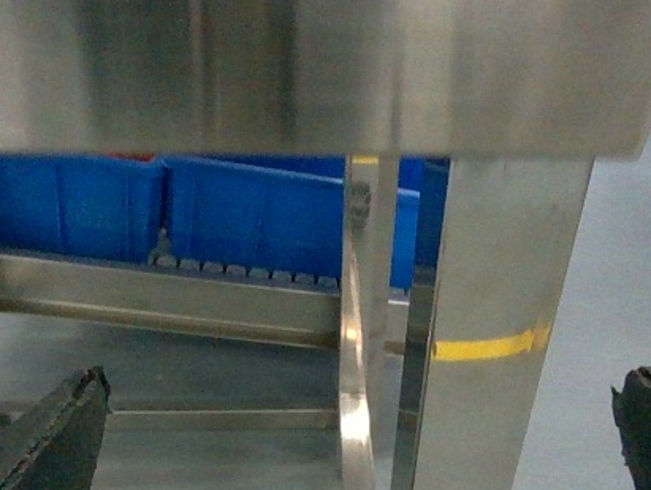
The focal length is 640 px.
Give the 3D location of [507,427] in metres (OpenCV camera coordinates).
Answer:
(0.062, 0.062, 0.219)

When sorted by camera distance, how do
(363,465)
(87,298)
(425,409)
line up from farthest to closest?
(87,298)
(363,465)
(425,409)

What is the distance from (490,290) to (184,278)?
77.2cm

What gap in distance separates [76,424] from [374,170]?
64.7 cm

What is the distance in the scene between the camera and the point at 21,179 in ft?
2.881

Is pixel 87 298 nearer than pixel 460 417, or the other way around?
pixel 460 417

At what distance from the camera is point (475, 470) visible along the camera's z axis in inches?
8.91

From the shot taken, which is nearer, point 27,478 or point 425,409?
point 27,478

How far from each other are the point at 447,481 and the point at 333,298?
72.1cm

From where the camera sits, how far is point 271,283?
954 millimetres

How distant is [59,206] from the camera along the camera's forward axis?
35.64 inches

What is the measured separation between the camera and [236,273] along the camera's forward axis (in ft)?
3.166

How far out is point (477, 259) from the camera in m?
0.186

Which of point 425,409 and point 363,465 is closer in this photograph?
point 425,409

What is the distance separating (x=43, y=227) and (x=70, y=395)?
917 mm

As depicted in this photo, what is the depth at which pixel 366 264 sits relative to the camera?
2.603ft

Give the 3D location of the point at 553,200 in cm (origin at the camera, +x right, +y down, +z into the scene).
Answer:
(6.3, -1.2, 17.9)

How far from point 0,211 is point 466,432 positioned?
0.871 meters

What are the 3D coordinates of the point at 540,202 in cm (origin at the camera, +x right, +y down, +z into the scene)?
(6.0, -1.2, 17.9)

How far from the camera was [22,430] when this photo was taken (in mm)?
84

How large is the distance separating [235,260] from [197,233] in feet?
0.245

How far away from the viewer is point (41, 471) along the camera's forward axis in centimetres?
8.1

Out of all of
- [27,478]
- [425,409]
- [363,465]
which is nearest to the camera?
[27,478]
